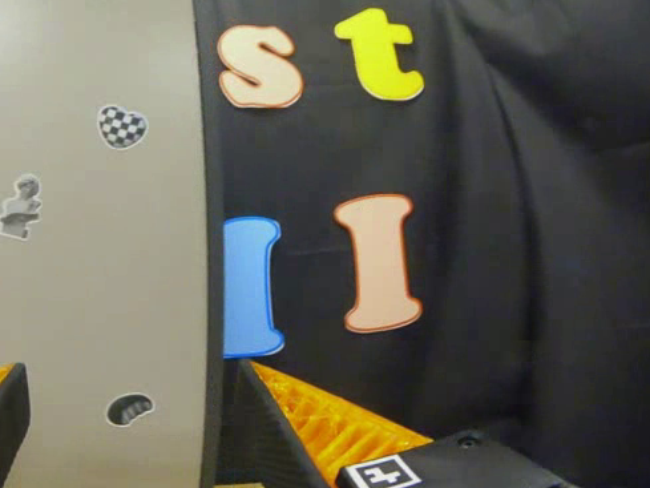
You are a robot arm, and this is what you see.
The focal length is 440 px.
Question: How far is the point at (277,311) from me, looking through this camera? In centimetres, please. Answer in a sentence.
Answer: I'd estimate 81.4 cm.

Question: How far is the point at (410,27) from me, looking through this camera? In centimetres, please. Answer in a sentence.
Answer: I'd estimate 89.1 cm.

Question: How far is the point at (33,109) from me, looking through this camera? In centimetres, please. Answer in a sentence.
Answer: I'd estimate 23.6 cm.

